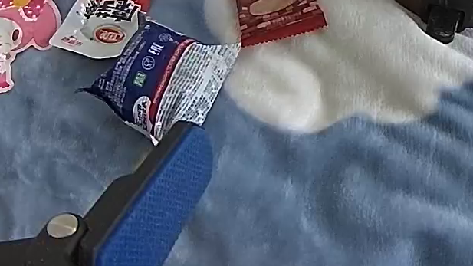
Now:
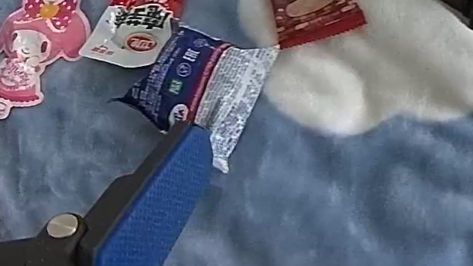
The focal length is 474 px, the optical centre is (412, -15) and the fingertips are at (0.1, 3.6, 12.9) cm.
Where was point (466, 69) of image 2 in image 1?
[421, 74]
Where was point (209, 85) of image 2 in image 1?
[171, 79]
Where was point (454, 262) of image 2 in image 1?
[401, 260]
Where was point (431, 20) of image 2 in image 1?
[389, 25]
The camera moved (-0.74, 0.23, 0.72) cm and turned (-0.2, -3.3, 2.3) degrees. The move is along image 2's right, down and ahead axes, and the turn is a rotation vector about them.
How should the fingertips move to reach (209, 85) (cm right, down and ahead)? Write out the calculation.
In image 1: (171, 79)
Lens distortion: too large to triangulate
Depth ≈ 22.7 cm
Right of the camera ≈ -10.6 cm
Down from the camera ≈ 5.2 cm
Offset = (right, down, depth) - fingertips = (-10.6, 5.2, 22.7) - (0.1, 3.6, 12.9) = (-10.7, 1.6, 9.8) cm
Between the fingers? no
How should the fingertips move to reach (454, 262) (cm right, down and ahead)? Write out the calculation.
In image 1: (401, 260)
Lens distortion: too large to triangulate
Depth ≈ 18.7 cm
Right of the camera ≈ 1.9 cm
Down from the camera ≈ 12.5 cm
Offset = (right, down, depth) - fingertips = (1.9, 12.5, 18.7) - (0.1, 3.6, 12.9) = (1.8, 8.9, 5.8) cm
Between the fingers? no
